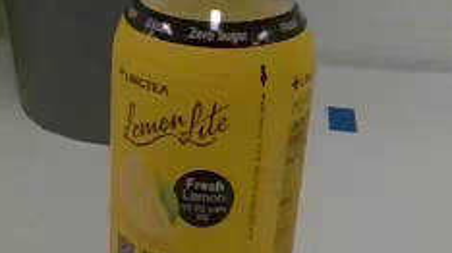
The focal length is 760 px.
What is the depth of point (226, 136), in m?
0.212
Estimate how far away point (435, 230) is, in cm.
40.9
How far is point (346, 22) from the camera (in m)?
0.621
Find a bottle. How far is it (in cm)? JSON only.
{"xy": [209, 84], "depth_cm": 20.7}
